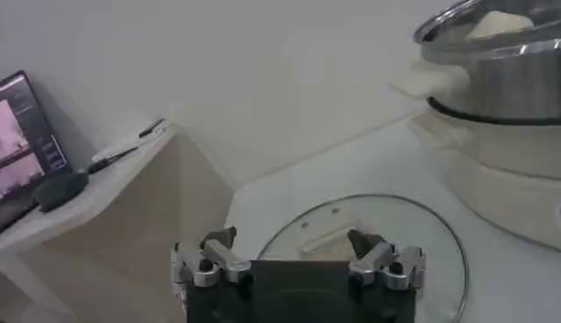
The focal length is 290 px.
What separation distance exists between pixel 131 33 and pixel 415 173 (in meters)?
0.616

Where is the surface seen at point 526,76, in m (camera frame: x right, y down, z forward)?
(0.187, -0.064, 0.217)

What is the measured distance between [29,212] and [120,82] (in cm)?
31.1

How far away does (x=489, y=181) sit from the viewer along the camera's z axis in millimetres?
301

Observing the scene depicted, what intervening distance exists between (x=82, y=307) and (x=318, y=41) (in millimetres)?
1048

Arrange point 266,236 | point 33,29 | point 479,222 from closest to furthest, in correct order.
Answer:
point 479,222, point 266,236, point 33,29

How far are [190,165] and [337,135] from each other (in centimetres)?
36.5

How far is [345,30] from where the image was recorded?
588 mm

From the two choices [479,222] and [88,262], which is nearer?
[479,222]

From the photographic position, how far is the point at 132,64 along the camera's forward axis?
0.624 meters

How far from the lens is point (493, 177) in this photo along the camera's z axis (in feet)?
0.968

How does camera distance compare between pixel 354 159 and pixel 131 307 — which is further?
pixel 131 307

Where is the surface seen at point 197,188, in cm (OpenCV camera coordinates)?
(-20.9, 6.8, 74.4)

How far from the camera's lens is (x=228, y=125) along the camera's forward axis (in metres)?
0.679

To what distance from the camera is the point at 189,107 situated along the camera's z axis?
2.171ft

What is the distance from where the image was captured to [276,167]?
2.364ft

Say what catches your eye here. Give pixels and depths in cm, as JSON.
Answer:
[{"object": "cover", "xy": [421, 238], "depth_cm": 36.5}, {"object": "steamer", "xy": [500, 80], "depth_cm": 23.1}]

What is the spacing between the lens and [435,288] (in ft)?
0.999
